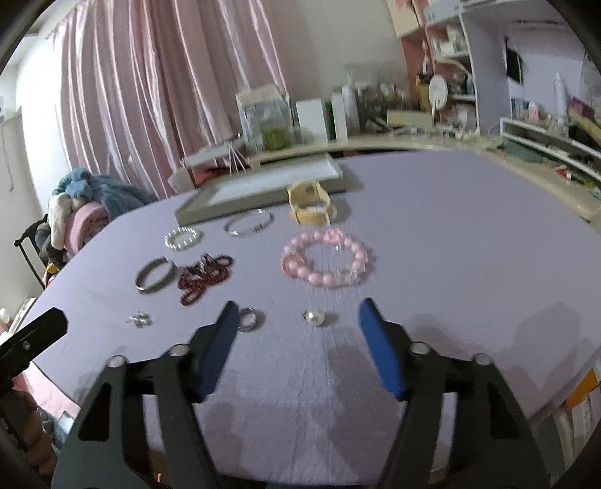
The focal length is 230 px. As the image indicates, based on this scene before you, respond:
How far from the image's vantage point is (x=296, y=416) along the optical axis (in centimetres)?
10.6

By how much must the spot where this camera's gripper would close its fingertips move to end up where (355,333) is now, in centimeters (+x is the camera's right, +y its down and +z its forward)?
(3.7, 2.4, 1.9)

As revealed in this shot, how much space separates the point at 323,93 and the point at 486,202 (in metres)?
1.111

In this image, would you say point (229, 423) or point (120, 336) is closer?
point (229, 423)

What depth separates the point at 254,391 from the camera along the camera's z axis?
0.124 m

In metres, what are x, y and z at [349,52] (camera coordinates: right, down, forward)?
(0.269, -1.044, 0.917)

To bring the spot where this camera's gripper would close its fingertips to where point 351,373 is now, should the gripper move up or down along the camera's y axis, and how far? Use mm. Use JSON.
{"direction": "down", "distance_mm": 42}

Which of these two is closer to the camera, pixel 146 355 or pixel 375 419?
pixel 375 419

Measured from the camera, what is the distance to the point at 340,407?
106mm

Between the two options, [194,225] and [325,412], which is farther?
[194,225]

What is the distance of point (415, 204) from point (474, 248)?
0.113 m

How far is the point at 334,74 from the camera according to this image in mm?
993

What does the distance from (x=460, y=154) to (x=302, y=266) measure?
0.545 meters

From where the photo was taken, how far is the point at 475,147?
1.870ft

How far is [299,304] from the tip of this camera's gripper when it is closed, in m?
0.055

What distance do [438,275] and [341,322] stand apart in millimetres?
95

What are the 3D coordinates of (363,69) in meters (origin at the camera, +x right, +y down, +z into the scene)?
(0.338, -0.936, 0.942)

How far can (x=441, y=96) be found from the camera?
0.720m

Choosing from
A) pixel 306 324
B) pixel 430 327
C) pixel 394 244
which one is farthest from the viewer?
pixel 394 244

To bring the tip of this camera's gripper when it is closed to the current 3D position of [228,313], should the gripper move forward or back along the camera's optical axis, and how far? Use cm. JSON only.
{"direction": "back", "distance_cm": 2.8}

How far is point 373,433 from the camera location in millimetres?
89

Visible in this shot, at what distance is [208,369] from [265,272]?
0.515 feet

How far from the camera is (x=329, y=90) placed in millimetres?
1046

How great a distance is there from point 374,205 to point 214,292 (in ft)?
0.746

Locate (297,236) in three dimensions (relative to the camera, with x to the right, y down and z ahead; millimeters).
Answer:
(-3, -10, 272)

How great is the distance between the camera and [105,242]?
1.483 feet

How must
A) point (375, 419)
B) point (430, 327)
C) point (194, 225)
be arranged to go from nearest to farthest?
point (375, 419), point (430, 327), point (194, 225)
